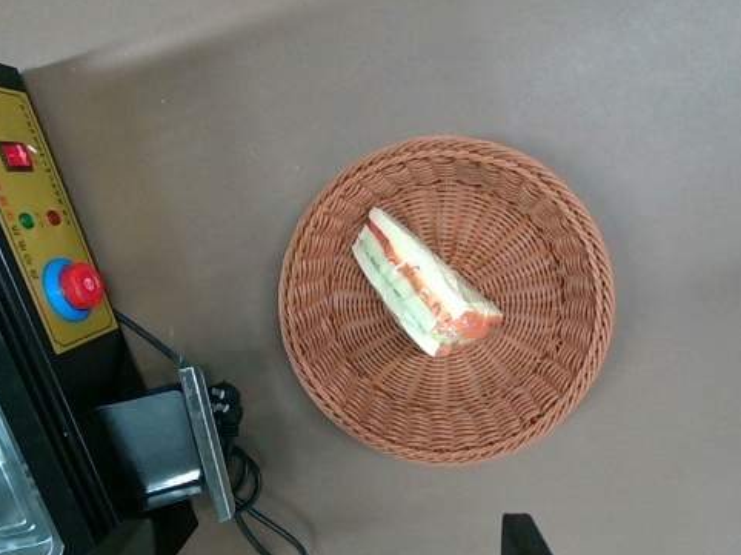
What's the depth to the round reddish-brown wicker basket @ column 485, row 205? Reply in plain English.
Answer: Somewhere near 541 mm.
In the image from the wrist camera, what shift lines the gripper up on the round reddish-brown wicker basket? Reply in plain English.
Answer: 81 mm to the right and 93 mm up in the gripper's frame.
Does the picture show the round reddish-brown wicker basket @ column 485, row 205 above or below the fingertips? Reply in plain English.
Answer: In the picture, the round reddish-brown wicker basket @ column 485, row 205 is above the fingertips.
